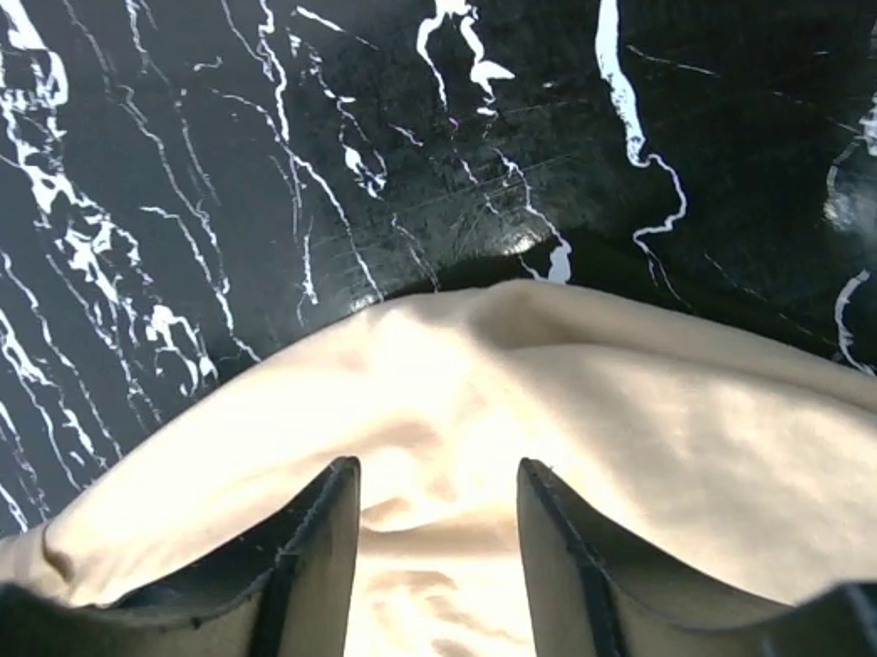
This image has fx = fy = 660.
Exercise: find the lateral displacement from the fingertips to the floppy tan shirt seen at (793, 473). Right by 9.8 cm
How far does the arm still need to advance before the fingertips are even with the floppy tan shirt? 1.5 cm
